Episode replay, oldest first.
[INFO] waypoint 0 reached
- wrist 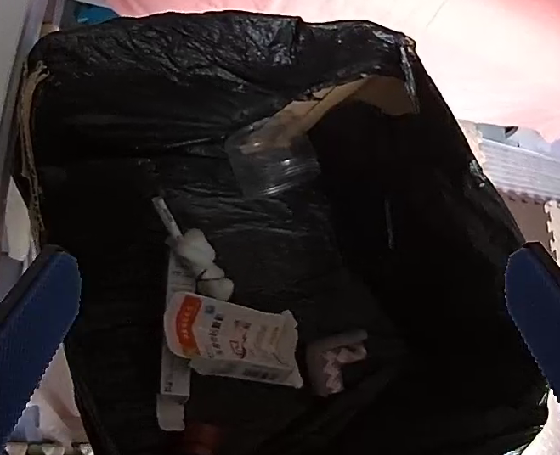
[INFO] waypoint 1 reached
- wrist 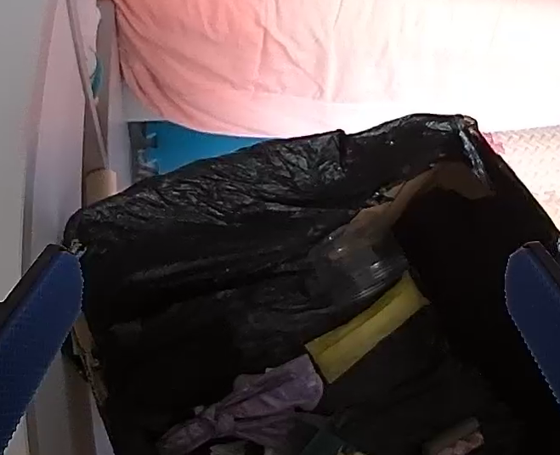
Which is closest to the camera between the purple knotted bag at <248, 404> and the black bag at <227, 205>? the black bag
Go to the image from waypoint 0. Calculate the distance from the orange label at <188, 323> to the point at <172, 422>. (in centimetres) Looks like 9.7 cm.
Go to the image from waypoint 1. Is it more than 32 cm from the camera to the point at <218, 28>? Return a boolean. True
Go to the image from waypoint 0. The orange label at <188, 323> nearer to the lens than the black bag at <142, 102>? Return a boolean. False
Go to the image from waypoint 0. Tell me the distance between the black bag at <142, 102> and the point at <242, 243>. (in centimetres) Close to 19.2 cm.
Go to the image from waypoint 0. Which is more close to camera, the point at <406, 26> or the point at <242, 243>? That's the point at <242, 243>.
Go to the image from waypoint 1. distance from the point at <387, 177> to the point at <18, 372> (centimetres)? Around 35.2 cm, point to point.
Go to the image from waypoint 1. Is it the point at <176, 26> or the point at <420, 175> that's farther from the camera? The farther one is the point at <176, 26>.
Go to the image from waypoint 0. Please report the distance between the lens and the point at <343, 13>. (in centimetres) Around 81.1 cm.
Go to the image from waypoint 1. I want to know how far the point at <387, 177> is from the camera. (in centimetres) 40.5 cm or so.
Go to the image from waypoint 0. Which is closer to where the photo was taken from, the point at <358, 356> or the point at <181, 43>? The point at <181, 43> is the nearer one.
